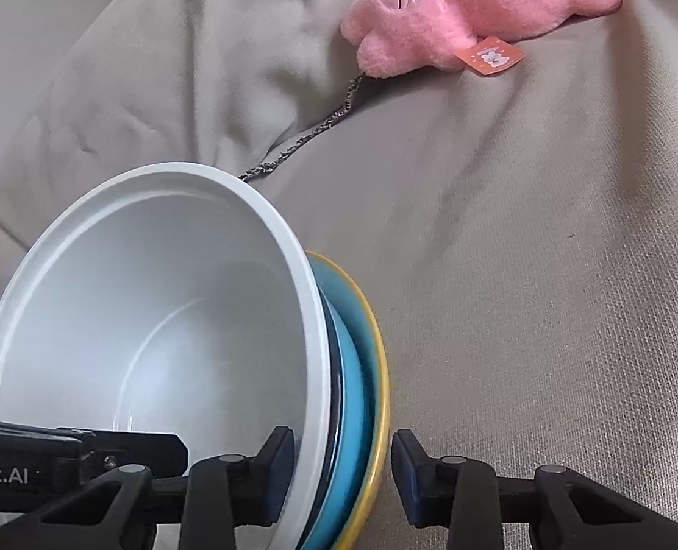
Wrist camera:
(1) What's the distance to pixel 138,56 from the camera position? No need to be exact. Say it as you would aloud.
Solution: Forty-four centimetres.
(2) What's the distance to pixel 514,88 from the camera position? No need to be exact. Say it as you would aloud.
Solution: Twenty-eight centimetres.
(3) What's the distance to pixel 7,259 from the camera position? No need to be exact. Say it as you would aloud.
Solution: Sixty-one centimetres.
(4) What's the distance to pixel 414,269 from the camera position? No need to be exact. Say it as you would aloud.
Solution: Twenty-three centimetres.
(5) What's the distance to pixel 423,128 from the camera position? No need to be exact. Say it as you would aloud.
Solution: Thirty-two centimetres.
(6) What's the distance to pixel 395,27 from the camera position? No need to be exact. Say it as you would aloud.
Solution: Thirty-five centimetres.
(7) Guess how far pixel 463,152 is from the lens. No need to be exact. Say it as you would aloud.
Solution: Twenty-seven centimetres.
